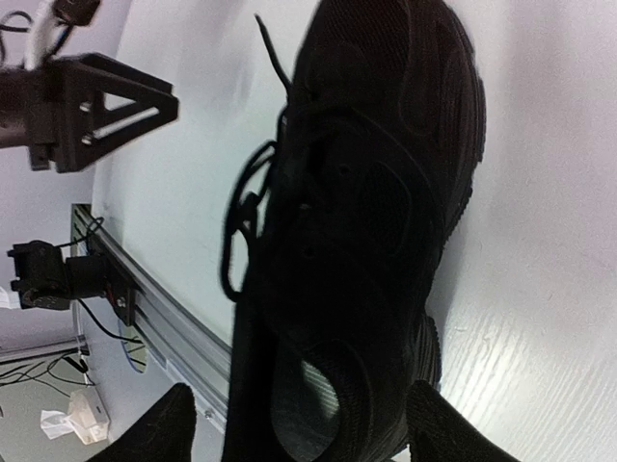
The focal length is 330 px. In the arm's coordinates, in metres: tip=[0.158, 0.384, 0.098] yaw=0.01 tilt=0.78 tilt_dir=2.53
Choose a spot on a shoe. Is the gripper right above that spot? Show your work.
Shoe: at (371, 159)
Where the gripper would land: (327, 385)
Offset right in the image ≈ 0.006 m
Offset up in the image ≈ 0.075 m
Image right, in the arm's axes = (cos(yaw), sin(yaw)) = (cos(0.01), sin(0.01)) = (1.000, 0.010)
Image up, in the arm's axes = (-sin(yaw), cos(yaw)) = (-0.010, 1.000)
Move = offset right × image right + offset up × image up = 0.006 × (1.000, 0.010) + 0.075 × (-0.010, 1.000) = (0.005, 0.075) m
Goal = tip + move = (0.158, 0.384) + (0.005, 0.075) = (0.163, 0.459) m
Length of the move = √(0.005² + 0.075²) = 0.075 m
Lined up (within 0.02 m)? 0.075 ≥ 0.02, so no
